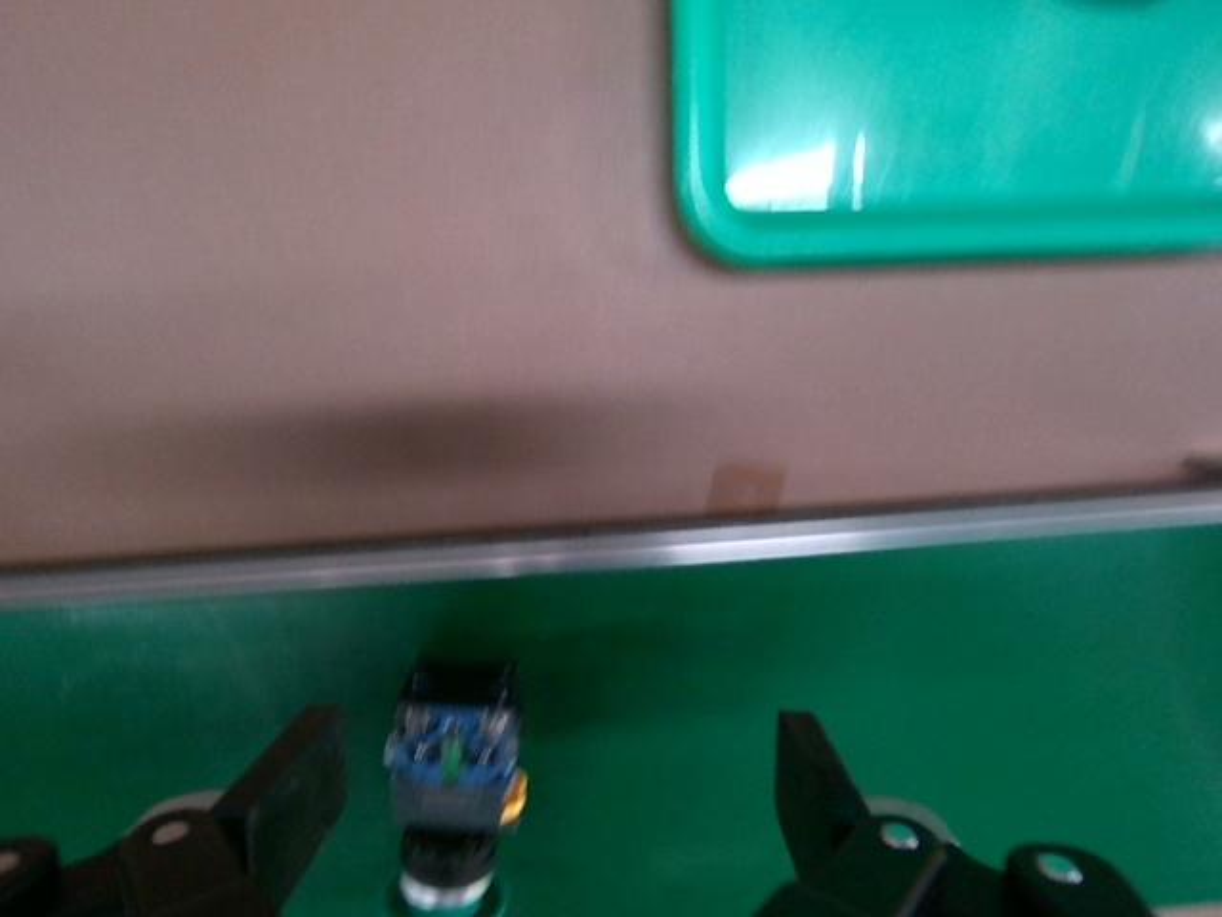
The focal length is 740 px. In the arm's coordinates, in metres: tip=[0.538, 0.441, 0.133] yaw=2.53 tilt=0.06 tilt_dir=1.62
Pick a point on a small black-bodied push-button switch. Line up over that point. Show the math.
Small black-bodied push-button switch: pixel (455, 767)
Where the gripper would land: (570, 619)
Error right in the image ≈ -0.035 m
Error up in the image ≈ -0.041 m
Image right, in the arm's axes = (cos(yaw), sin(yaw)) = (cos(2.53), sin(2.53)) = (-0.819, 0.574)
Image up, in the arm's axes = (-sin(yaw), cos(yaw)) = (-0.574, -0.819)
Move = error right × image right + error up × image up = -0.035 × (-0.819, 0.574) + (-0.041) × (-0.574, -0.819) = (0.052, 0.013) m
Goal = tip + move = (0.538, 0.441) + (0.052, 0.013) = (0.590, 0.454) m
Distance to move = √(0.052² + 0.013²) = 0.054 m
Already lined up (within 0.02 m)? 0.054 ≥ 0.02, so no
